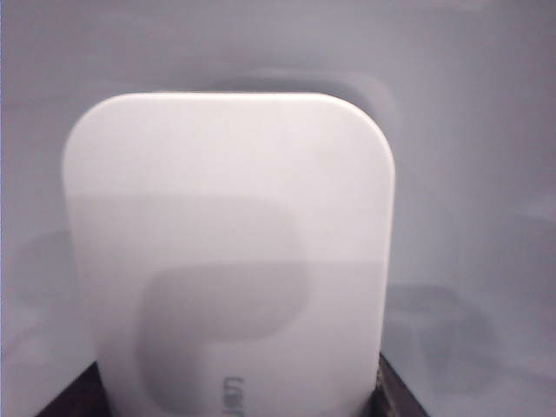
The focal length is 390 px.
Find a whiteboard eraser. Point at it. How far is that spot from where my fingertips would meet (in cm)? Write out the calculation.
Where the fingertips would meet: at (246, 361), depth ≈ 9.6 cm
Whiteboard eraser: at (230, 261), depth ≈ 7.7 cm
Forward = object depth - fingertip depth = 7.7 - 9.6 = -1.9 cm
Right of the fingertips ≈ -0.1 cm
Down from the fingertips ≈ -2.6 cm
Distance = √(forward² + right² + down²) = √((-1.9)² + (-0.1)² + (-2.6)²) = 3.2 cm
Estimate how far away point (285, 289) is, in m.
0.079
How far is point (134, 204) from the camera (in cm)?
7.5
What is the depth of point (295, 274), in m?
0.079
